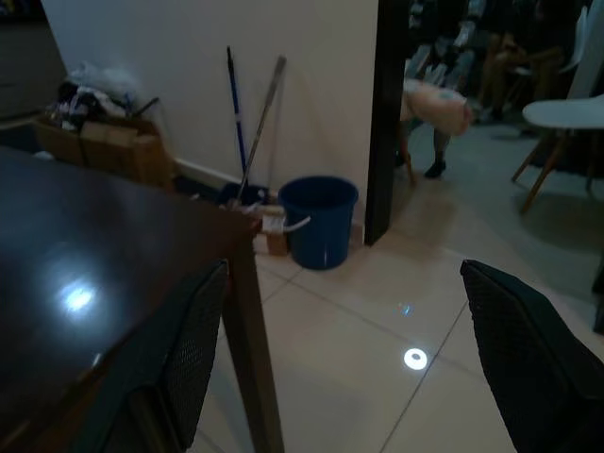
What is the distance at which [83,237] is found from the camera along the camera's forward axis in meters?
0.440

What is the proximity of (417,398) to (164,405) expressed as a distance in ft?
3.219

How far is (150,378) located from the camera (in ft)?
0.215

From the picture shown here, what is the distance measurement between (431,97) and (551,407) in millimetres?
1430

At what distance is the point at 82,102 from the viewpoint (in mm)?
1785

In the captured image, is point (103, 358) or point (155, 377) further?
point (103, 358)

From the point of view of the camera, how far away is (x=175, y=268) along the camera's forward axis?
38.8 centimetres

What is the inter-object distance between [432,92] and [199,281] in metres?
1.446

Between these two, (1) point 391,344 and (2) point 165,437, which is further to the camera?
(1) point 391,344

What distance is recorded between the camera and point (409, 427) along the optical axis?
2.840 feet

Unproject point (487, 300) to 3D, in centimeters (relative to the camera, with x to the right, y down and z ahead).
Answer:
(4.5, 1.9, 9.3)

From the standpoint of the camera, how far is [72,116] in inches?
70.14

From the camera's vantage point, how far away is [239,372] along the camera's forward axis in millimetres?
560

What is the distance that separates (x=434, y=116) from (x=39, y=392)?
1.397m

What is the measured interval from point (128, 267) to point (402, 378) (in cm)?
79.2

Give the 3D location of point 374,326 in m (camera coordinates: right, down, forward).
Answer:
(0.204, 0.298, 1.102)

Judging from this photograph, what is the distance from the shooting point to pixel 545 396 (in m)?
0.076

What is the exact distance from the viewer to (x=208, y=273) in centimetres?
9.5

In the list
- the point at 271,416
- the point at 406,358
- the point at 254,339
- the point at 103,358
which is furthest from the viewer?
the point at 406,358

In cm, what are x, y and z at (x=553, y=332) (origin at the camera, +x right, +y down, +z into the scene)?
(4.9, 2.1, 7.4)

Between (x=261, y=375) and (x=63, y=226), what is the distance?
33.7 cm

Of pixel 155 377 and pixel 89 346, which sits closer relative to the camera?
pixel 155 377

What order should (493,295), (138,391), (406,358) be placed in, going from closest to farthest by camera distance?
(138,391) → (493,295) → (406,358)
